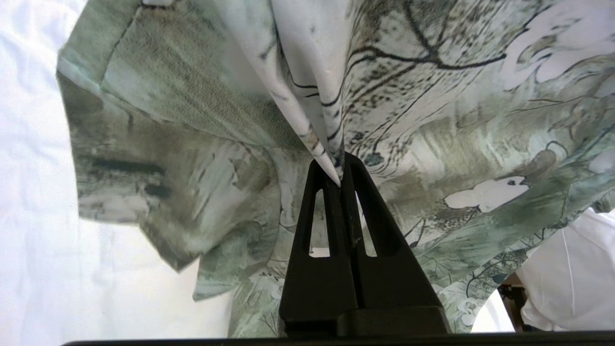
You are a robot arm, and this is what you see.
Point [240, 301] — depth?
Its depth is about 33.4cm.

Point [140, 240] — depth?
Its depth is about 35.7cm.

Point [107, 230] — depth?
Its depth is about 34.8cm.

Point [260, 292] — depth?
Its depth is about 33.2cm.

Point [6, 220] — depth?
Its depth is about 31.9cm.

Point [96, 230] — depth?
Its depth is about 34.5cm.

